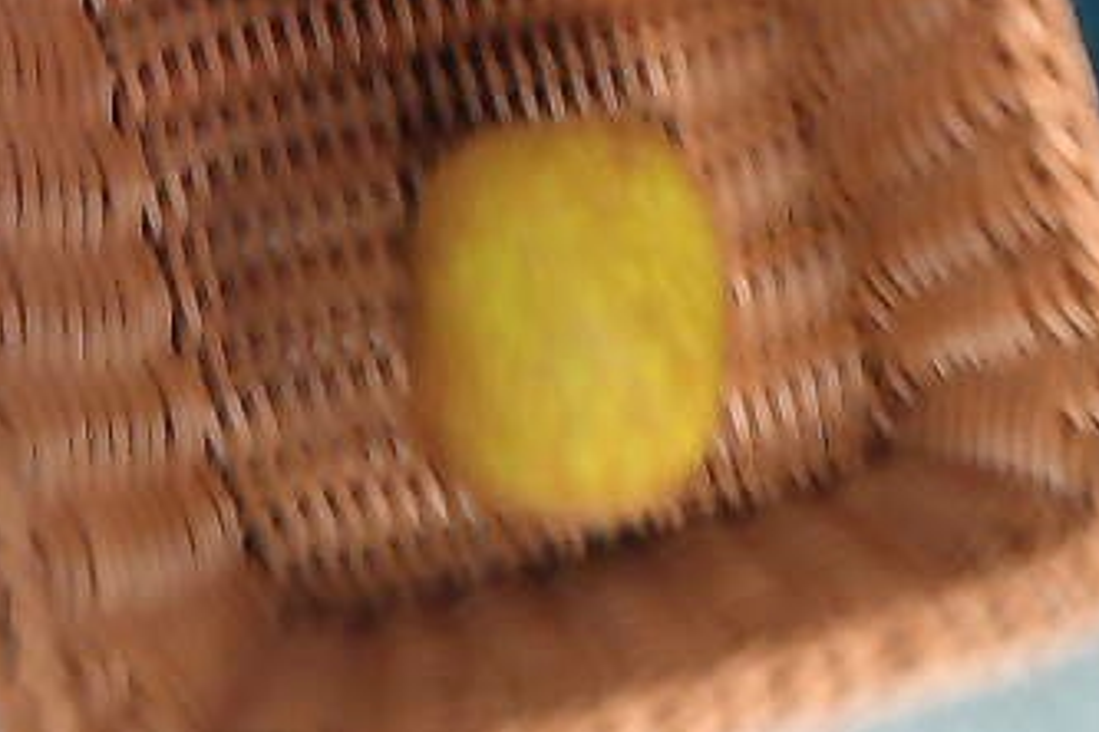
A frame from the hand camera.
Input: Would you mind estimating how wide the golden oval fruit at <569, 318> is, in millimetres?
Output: approximately 54 mm
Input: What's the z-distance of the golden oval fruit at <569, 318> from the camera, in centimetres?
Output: approximately 24.6 cm
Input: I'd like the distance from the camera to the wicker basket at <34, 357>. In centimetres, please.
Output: approximately 24.3 cm
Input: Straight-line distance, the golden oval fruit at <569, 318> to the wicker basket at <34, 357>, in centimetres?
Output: approximately 8.6 cm
